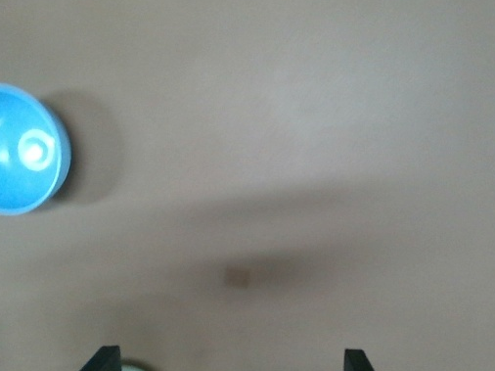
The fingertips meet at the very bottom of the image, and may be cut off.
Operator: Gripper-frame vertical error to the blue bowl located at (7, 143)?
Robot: up 0.113m
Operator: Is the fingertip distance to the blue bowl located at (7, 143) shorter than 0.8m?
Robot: yes
